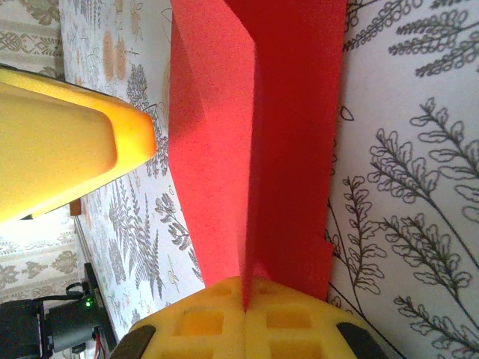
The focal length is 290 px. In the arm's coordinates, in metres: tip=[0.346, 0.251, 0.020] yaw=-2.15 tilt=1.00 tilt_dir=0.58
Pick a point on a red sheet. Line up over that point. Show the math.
Red sheet: at (257, 63)
Where the gripper would land: (265, 283)
Gap right in the picture ≈ 0.006 m, after correcting for the viewing angle (in raw pixels, the point is left of the landing spot)
Gap up in the picture ≈ 0.069 m
Picture right, in the arm's axes = (cos(yaw), sin(yaw)) = (cos(-2.15), sin(-2.15)) = (-0.547, -0.837)
Picture up, in the arm's axes = (-sin(yaw), cos(yaw)) = (0.837, -0.547)
Move = gap right × picture right + gap up × picture up = 0.006 × (-0.547, -0.837) + 0.069 × (0.837, -0.547) = (0.054, -0.043) m
Goal = tip + move = (0.346, 0.251) + (0.054, -0.043) = (0.400, 0.208) m
Distance to move = √(0.054² + (-0.043)²) = 0.069 m
Lined up already (within 0.02 m)? 0.069 ≥ 0.02, so no
